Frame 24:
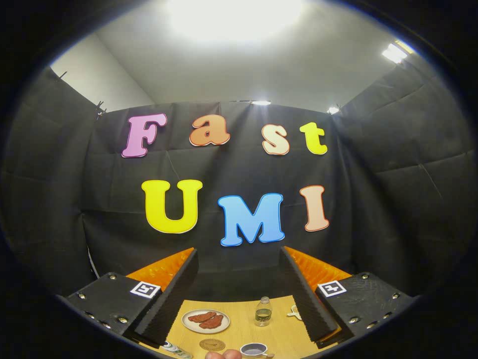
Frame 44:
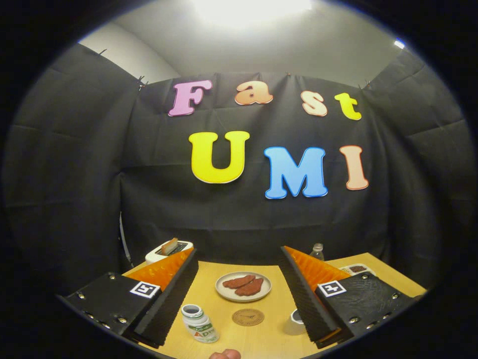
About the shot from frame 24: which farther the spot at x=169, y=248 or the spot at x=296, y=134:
spot at x=296, y=134
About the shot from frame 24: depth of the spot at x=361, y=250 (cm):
69.4
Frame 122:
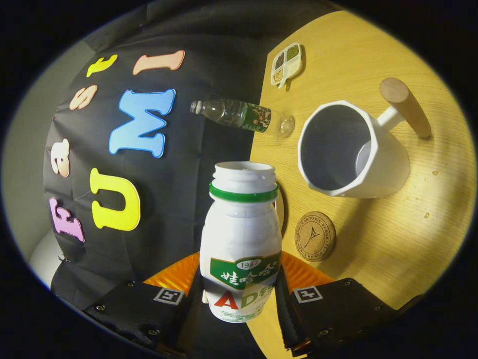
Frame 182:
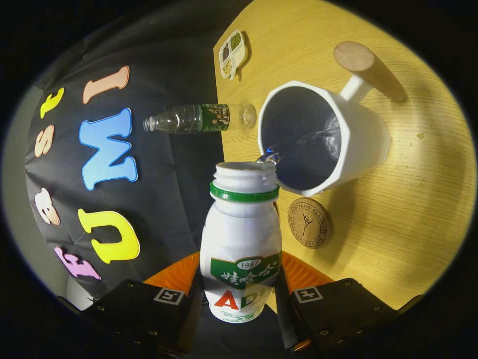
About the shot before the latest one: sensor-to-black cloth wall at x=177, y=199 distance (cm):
63.0
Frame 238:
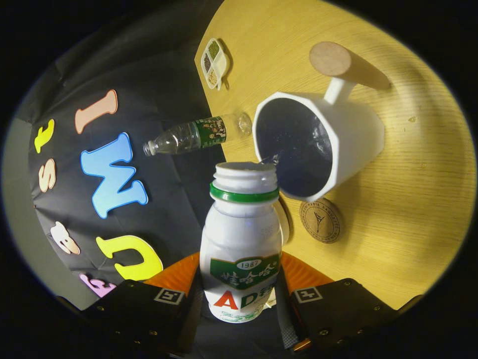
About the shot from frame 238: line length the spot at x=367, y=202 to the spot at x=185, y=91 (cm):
77.3
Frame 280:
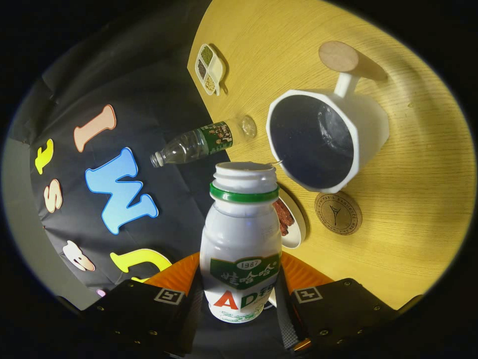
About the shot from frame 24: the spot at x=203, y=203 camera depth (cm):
77.4
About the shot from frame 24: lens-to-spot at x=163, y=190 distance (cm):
75.6
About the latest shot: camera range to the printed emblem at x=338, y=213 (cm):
22.6
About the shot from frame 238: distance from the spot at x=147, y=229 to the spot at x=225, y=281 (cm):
62.9
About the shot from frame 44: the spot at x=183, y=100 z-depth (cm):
87.4
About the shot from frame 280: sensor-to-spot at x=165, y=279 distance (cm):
8.1
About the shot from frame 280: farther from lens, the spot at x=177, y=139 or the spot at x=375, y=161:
spot at x=177, y=139
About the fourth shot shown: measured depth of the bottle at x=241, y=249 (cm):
8.4
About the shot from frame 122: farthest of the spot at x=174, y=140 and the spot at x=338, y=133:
spot at x=174, y=140
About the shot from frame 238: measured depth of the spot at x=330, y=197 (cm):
21.0
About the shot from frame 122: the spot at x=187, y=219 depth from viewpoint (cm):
64.8
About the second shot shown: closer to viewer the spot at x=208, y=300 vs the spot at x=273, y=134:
spot at x=208, y=300
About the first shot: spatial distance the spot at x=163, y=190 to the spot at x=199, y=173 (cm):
21.3
